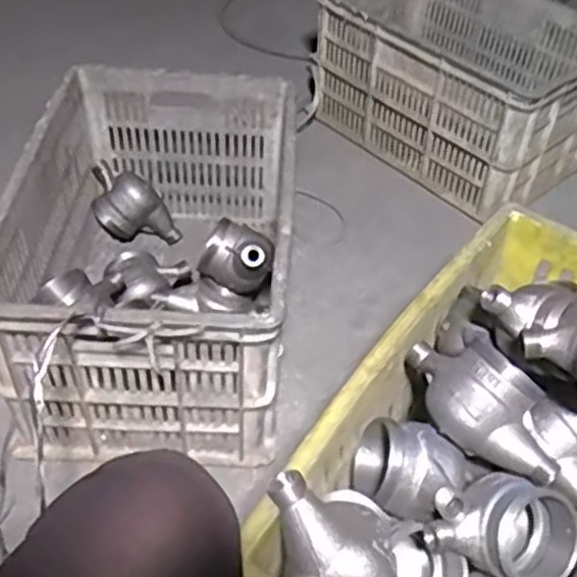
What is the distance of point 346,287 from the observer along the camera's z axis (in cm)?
115.3

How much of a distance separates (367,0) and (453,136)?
12.90 inches

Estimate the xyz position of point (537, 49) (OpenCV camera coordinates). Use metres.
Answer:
(0.446, -0.428, 1.313)

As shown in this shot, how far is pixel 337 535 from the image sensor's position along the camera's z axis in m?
0.550

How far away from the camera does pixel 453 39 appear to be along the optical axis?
4.740 ft

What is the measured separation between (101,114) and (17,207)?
0.902 feet

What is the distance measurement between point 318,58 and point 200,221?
0.393 metres

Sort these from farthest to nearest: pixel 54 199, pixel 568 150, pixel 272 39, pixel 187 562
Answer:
pixel 272 39, pixel 568 150, pixel 54 199, pixel 187 562

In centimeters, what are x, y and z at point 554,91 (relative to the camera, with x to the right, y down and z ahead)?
(39.3, -29.2, 108.7)

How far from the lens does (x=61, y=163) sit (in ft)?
3.283

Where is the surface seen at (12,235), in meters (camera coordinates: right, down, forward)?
(-0.307, -0.060, 0.869)

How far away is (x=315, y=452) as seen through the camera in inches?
23.52

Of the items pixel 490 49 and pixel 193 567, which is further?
pixel 490 49

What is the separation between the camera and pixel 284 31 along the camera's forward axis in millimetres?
1710

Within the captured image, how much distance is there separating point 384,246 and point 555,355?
654 mm

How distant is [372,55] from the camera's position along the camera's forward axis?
1249 mm

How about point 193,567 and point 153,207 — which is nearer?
point 193,567

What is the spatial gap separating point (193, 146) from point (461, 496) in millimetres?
712

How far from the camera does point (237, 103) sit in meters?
1.085

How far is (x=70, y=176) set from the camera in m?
1.049

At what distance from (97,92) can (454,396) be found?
2.278 ft

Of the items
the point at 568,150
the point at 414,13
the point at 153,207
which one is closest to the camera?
the point at 153,207

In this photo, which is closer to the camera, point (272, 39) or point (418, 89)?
point (418, 89)
